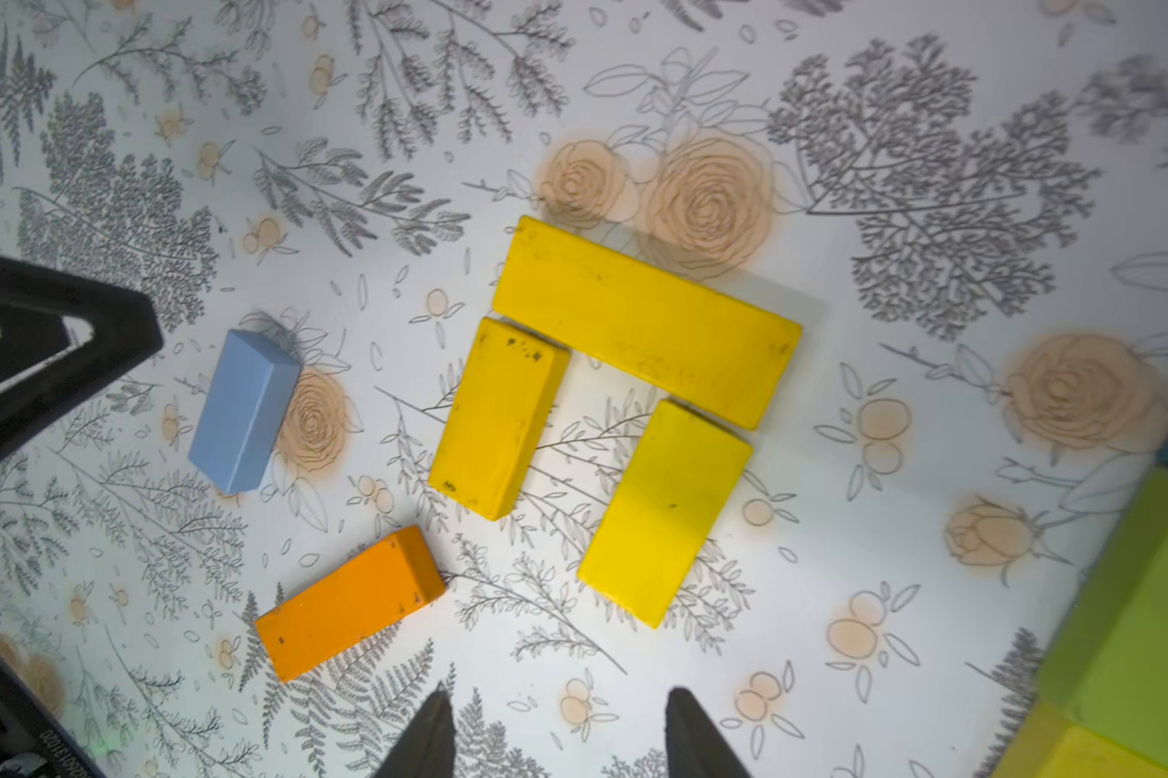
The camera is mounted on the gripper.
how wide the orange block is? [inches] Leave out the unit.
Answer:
1.1
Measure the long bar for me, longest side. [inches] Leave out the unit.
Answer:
3.5
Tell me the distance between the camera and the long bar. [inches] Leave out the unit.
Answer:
5.6
